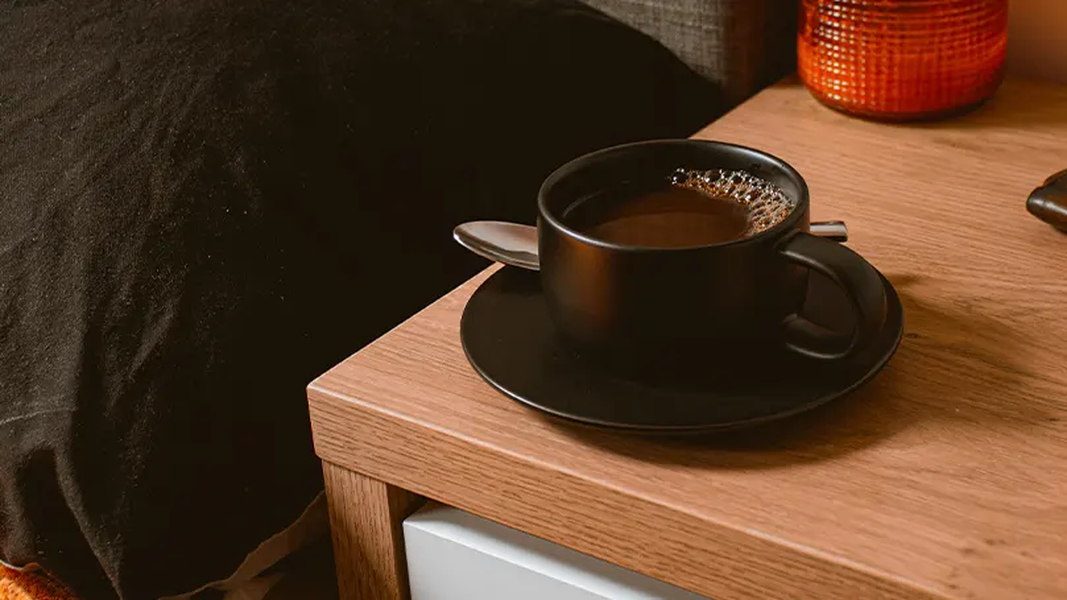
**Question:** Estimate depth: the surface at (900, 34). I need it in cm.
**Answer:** 84.1

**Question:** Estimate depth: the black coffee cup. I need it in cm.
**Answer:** 58.8

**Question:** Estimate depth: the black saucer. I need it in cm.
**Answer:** 60.4

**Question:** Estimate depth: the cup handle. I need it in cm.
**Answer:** 57.9

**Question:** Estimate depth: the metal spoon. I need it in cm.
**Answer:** 69.3

